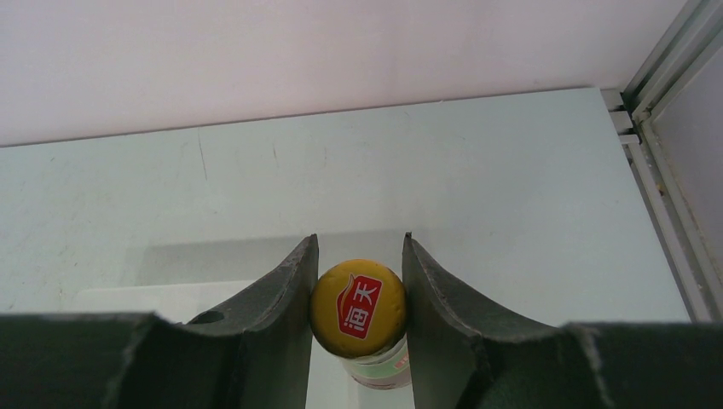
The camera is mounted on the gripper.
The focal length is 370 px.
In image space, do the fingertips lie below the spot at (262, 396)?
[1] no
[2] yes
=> 1
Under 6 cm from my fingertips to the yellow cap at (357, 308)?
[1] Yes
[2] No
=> 1
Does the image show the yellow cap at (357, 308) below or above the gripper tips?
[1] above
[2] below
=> 2
